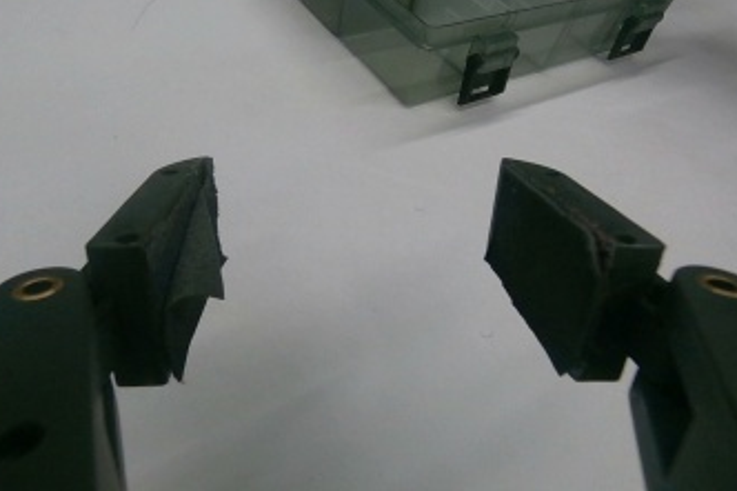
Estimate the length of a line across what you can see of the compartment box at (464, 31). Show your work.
Physical size ≈ 18.1 cm
Edges: (331, 31), (651, 31)
Size in pixels = 651 - 331 = 320 px
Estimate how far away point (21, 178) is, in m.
0.171
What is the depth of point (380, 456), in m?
0.129
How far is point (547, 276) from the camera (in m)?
0.089
